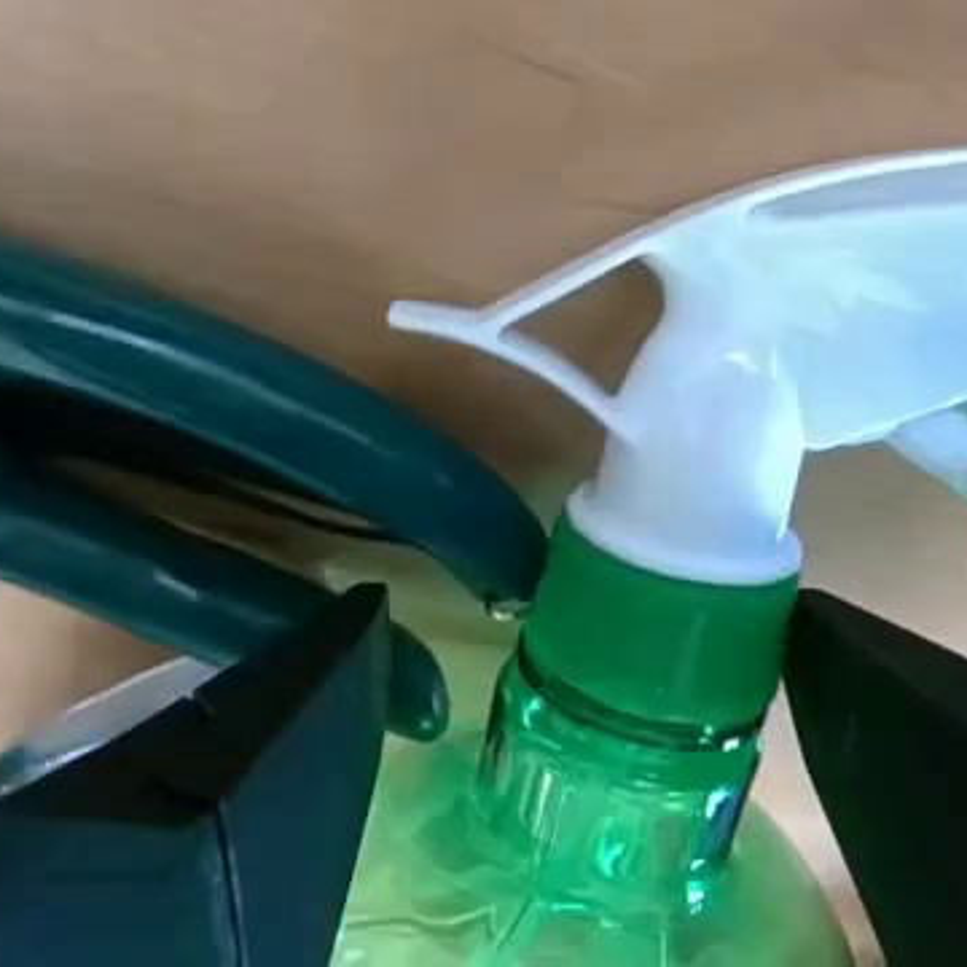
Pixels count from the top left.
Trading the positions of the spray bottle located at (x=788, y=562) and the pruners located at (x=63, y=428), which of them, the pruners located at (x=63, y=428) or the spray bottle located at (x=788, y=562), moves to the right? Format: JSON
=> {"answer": "the pruners"}
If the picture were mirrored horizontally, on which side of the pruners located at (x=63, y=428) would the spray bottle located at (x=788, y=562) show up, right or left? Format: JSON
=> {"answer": "left"}
